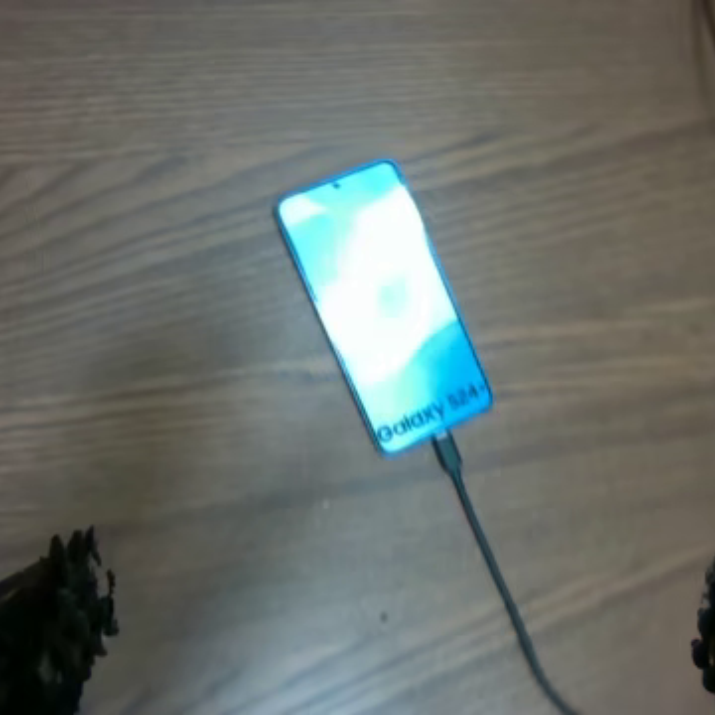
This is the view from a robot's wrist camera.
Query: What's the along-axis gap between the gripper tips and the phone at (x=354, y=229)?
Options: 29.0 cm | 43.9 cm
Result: 29.0 cm
